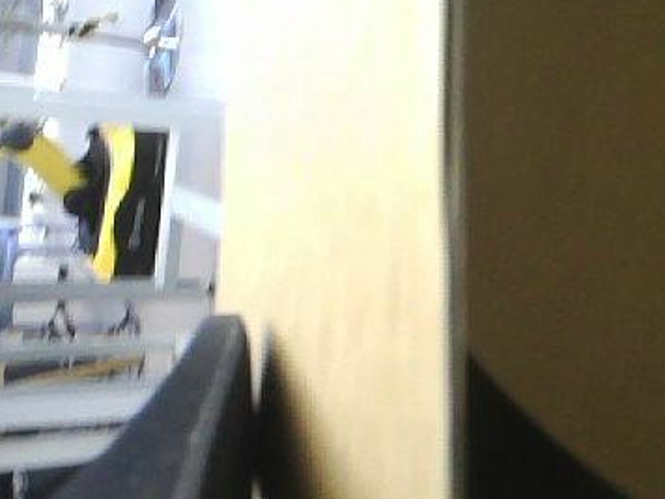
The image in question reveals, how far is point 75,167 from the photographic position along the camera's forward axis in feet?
11.423

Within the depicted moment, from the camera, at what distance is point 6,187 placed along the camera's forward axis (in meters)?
4.313

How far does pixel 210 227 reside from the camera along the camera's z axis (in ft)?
8.769

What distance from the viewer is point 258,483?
0.113 m

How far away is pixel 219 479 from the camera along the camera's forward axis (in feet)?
0.291

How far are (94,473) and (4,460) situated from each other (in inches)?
72.52

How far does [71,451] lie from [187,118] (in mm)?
707

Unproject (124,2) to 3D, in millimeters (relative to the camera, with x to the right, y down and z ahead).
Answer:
(-856, -1011, 3689)

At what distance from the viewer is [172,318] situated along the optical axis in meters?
3.170

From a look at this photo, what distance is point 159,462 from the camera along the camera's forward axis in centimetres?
8.4

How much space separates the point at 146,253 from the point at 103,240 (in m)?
0.164

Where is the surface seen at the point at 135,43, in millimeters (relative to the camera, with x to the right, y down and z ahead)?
(-746, -775, 3413)

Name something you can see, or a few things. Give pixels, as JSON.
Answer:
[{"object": "board", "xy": [339, 109]}]

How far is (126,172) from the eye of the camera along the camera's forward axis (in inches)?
124.36
